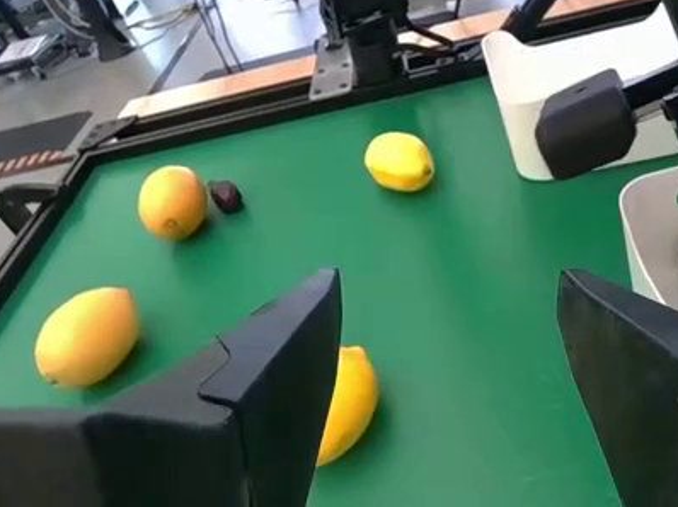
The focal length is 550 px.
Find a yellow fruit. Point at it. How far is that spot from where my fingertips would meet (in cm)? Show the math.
Where the fingertips would meet: at (456, 303), depth: about 11.0 cm
Yellow fruit: at (87, 337), depth: about 37.3 cm
Forward = object depth - fingertip depth = 37.3 - 11.0 = 26.3 cm
Right of the fingertips: about -22.6 cm
Down from the fingertips: about 7.0 cm
Total distance = sqrt(forward^2 + right^2 + down^2) = sqrt(26.3^2 + (-22.6)^2 + 7.0^2) = 35.4 cm
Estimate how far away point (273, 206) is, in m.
0.514
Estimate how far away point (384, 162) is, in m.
0.466
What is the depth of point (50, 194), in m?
0.592
